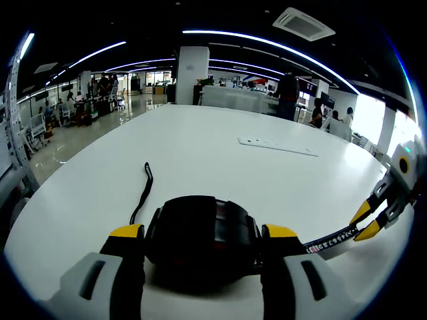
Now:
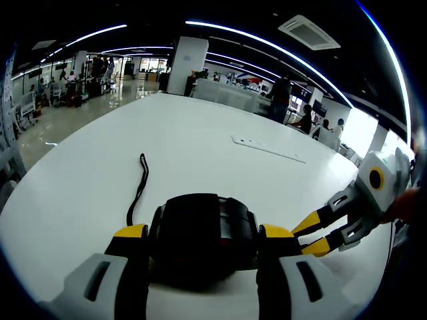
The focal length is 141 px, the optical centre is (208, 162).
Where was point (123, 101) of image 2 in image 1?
[132, 116]
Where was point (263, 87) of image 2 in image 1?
[270, 86]
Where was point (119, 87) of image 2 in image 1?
[127, 103]
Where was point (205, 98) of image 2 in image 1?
[213, 104]
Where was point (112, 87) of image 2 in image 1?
[121, 103]
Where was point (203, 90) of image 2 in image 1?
[209, 97]
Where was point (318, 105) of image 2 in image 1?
[325, 97]
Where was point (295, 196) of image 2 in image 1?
[309, 191]
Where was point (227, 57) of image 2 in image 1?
[229, 61]
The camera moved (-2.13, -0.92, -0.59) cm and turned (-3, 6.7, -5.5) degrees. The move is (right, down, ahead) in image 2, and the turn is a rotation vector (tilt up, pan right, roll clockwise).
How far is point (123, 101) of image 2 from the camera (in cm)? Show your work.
Same point in image 1: (132, 116)
Lens distortion: too large to triangulate
Estimated depth ≈ 287.7 cm
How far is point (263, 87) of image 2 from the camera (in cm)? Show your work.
Same point in image 1: (270, 86)
Lens distortion: too large to triangulate
Estimated depth ≈ 520.6 cm
